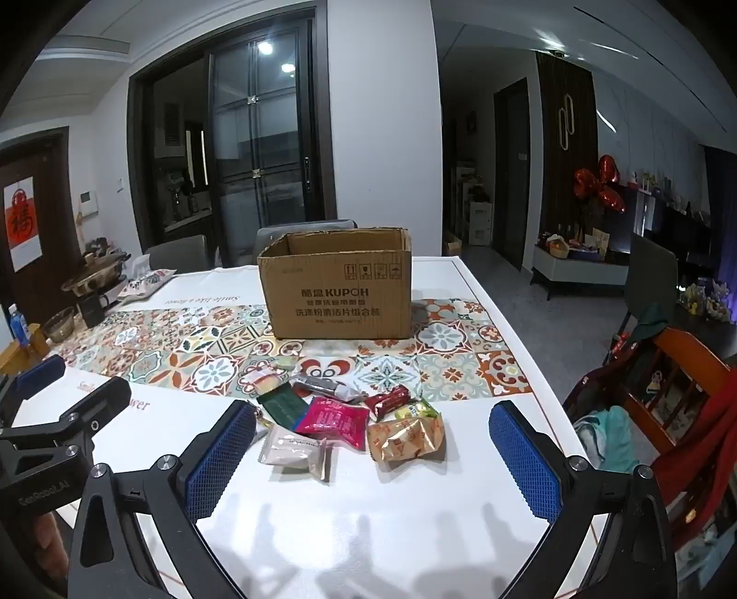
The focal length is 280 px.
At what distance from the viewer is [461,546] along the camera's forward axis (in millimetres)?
179

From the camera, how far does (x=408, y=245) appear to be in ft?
1.357

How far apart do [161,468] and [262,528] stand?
0.697 ft

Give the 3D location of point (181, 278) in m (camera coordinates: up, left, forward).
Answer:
(0.139, 0.681, 0.841)

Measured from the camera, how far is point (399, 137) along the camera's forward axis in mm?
1290

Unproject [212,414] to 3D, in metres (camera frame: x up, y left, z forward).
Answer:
(-0.130, 0.215, 0.323)

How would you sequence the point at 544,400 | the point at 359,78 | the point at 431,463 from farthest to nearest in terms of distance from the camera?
the point at 359,78, the point at 544,400, the point at 431,463

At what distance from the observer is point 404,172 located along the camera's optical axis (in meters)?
1.388

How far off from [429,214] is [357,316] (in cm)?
125.3

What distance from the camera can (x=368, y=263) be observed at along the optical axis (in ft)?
1.288

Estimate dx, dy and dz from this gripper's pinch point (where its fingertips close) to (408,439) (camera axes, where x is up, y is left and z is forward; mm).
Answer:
(-80, -33, 124)

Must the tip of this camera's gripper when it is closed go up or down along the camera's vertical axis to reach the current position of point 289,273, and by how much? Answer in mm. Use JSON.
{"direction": "up", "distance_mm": 103}

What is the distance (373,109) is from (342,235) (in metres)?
1.177

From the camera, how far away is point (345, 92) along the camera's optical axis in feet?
3.807

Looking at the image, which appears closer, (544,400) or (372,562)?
(372,562)

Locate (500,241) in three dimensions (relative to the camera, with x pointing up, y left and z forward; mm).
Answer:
(959, -1621, 3250)

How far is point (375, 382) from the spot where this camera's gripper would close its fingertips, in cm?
25.2

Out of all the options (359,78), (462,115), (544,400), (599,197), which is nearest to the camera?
(544,400)

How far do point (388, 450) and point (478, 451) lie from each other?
0.102 metres

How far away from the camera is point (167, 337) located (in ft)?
1.629

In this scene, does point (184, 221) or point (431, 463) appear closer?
point (431, 463)

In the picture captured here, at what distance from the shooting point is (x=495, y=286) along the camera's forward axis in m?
2.391

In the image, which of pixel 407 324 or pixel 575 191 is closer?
pixel 407 324

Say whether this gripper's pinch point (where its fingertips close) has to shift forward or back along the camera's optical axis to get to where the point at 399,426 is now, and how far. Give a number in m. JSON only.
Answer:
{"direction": "forward", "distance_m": 0.136}

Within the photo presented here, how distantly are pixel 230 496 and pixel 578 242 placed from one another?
283.5 centimetres

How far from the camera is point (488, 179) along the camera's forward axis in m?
3.211

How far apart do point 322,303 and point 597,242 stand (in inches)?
105.33
